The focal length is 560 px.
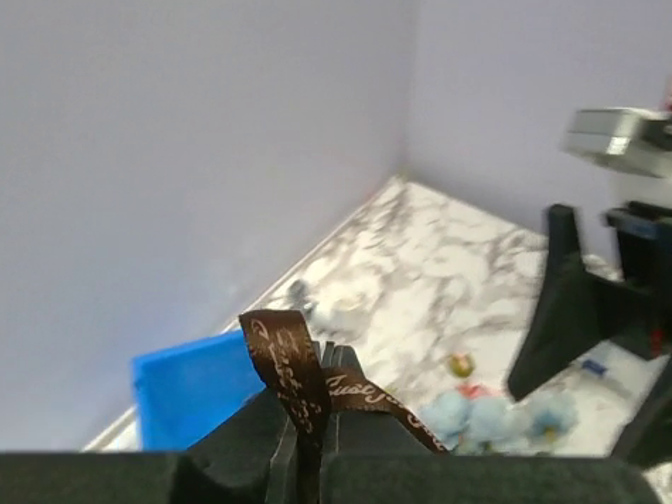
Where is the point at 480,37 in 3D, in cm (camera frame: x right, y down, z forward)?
(20.8, -30.7, 80.8)

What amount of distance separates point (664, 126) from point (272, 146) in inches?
19.72

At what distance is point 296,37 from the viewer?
65.7 cm

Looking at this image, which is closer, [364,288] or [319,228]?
[364,288]

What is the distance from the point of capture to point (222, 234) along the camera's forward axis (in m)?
0.69

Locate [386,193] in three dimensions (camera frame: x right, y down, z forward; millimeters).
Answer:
(88, -100, 965)

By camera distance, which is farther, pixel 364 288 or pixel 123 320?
pixel 364 288

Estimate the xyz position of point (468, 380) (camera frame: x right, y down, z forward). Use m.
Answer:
(0.166, 0.160, 0.680)

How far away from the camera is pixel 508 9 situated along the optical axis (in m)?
0.76

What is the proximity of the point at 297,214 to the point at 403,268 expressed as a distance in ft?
0.58

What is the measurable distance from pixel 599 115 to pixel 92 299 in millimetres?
489

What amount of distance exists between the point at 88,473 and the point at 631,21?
80.2 cm

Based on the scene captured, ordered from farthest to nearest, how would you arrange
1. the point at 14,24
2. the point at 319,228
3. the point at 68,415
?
the point at 319,228 > the point at 68,415 > the point at 14,24

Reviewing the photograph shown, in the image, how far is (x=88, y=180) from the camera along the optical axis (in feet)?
1.67

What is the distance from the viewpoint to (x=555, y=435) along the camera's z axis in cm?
61.9

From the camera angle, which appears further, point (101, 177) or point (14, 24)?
point (101, 177)

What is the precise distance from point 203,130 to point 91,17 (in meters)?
0.16

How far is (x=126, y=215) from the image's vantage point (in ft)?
1.84

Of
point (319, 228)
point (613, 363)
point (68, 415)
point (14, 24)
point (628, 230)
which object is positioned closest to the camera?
point (628, 230)

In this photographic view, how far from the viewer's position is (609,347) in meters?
0.67

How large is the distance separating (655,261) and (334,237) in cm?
62.2

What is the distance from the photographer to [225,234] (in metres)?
0.69

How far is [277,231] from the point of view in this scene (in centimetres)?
78.4
